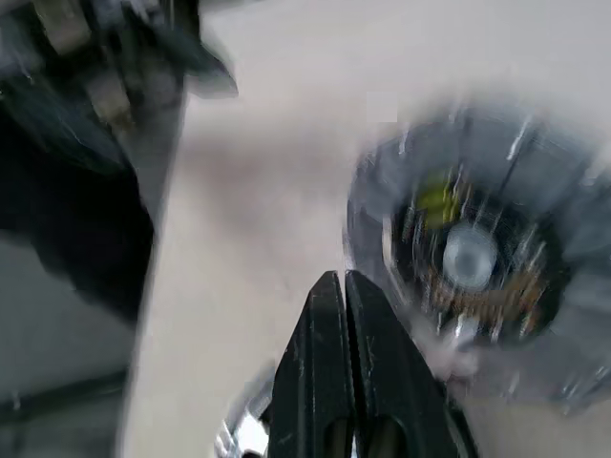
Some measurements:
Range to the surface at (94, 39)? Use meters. 0.152 meters.
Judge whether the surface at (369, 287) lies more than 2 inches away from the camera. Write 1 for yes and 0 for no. 1
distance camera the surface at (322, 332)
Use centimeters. I'd say 7.2 centimeters.
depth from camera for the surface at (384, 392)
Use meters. That's 0.061 meters.
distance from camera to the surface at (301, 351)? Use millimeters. The camera is 69 millimeters from the surface at (301, 351).
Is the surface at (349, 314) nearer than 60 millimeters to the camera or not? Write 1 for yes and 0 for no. 0
